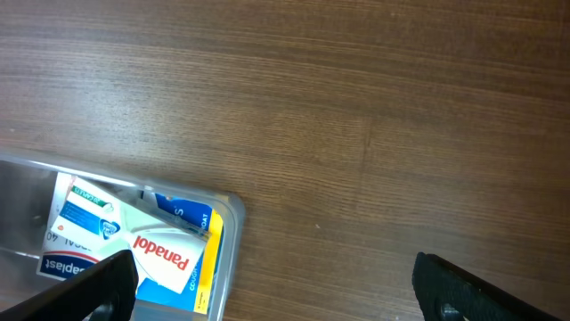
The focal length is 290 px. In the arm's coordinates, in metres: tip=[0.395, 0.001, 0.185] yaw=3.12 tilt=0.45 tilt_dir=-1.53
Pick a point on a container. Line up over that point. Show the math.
Container: at (30, 168)
Where the gripper would land: (289, 198)
Error right in the picture: about -0.281 m
Error up in the picture: about 0.028 m
Picture right, in the arm's axes = (cos(yaw), sin(yaw)) = (cos(3.12), sin(3.12)) = (-1.000, 0.022)
Picture up, in the arm's axes = (-sin(yaw), cos(yaw)) = (-0.022, -1.000)
Move = error right * picture right + error up * picture up = -0.281 * (-1.000, 0.022) + 0.028 * (-0.022, -1.000) = (0.280, -0.034) m
Goal = tip + move = (0.395, 0.001) + (0.280, -0.034) = (0.675, -0.033) m
Length of the move = sqrt(0.280^2 + (-0.034)^2) = 0.282 m
Already lined up (within 0.02 m)? 0.282 >= 0.02, so no
